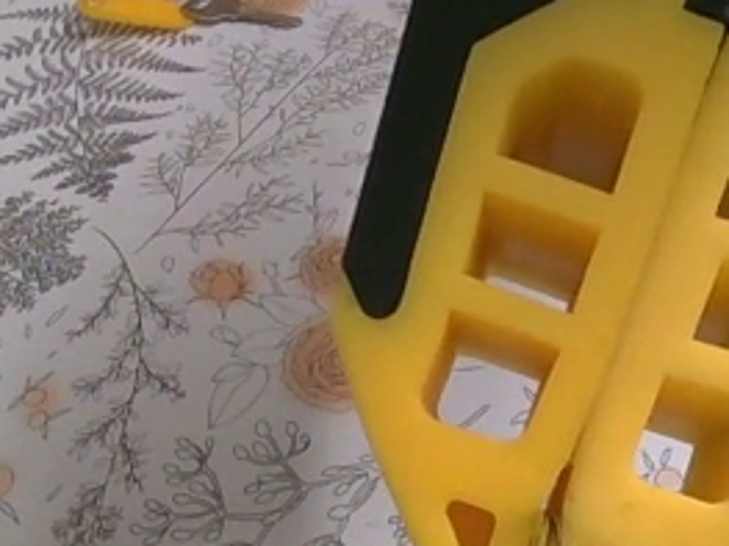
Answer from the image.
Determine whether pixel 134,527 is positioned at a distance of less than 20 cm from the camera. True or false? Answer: false
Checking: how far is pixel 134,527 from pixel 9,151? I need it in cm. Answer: 18.5 cm
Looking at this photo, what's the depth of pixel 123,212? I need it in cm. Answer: 39.0 cm
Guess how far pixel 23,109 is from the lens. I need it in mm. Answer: 441 mm
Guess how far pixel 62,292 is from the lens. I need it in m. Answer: 0.364 m
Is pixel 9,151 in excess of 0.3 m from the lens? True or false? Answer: true
